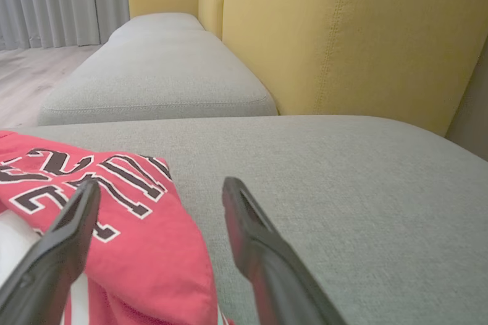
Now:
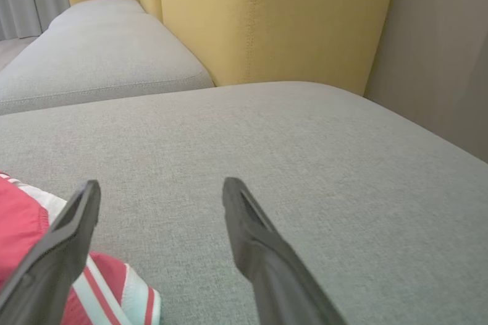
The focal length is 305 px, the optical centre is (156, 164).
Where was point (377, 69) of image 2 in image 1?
[464, 110]
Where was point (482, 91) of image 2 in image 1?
out of view
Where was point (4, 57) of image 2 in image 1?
[62, 63]
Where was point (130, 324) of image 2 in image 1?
out of view
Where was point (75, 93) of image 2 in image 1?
[135, 107]
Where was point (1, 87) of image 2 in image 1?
[66, 95]
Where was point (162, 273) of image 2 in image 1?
out of view
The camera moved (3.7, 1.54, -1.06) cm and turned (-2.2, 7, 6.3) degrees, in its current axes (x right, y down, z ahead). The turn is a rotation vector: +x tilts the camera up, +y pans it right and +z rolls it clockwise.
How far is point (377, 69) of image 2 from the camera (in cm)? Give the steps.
In image 1: (464, 110)
Lens distortion: too large to triangulate
Depth by eye ~ 64.1 cm
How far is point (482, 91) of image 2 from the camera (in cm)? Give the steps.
In image 1: out of view, so can't triangulate
Depth by eye ~ 48.4 cm
